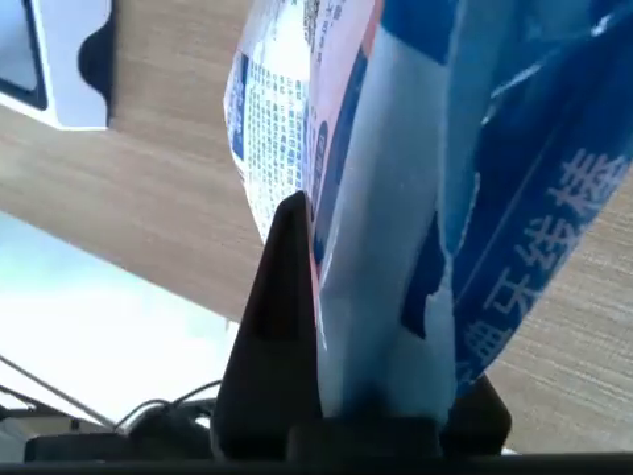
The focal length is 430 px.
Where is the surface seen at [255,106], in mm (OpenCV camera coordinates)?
(-21, -44, 145)

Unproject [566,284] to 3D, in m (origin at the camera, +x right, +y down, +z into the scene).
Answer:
(0.141, 0.026, 0.254)

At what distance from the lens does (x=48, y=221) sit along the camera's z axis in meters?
0.409

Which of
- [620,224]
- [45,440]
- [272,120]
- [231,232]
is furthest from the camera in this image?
[45,440]

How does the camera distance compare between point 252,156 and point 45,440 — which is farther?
point 45,440

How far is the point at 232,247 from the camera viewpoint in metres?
0.323

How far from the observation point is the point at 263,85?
0.140m

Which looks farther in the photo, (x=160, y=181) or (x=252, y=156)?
(x=160, y=181)

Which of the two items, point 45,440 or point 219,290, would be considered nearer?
point 219,290

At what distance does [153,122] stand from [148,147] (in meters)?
0.021

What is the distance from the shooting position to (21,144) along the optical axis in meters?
0.394

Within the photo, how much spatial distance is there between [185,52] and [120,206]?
145 mm

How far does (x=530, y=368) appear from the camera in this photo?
0.273m

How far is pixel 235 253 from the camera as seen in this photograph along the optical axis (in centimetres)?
32.4

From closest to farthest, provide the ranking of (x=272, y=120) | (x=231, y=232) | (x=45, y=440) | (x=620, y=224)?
1. (x=272, y=120)
2. (x=620, y=224)
3. (x=231, y=232)
4. (x=45, y=440)

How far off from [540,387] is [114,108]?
36.2cm

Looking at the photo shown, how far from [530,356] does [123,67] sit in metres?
0.348

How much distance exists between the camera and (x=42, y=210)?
16.09 inches

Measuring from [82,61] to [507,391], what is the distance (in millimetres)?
369

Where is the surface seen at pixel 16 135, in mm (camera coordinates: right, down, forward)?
(-287, -98, 394)

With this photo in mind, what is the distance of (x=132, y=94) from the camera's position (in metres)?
0.323

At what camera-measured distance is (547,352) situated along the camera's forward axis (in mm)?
268
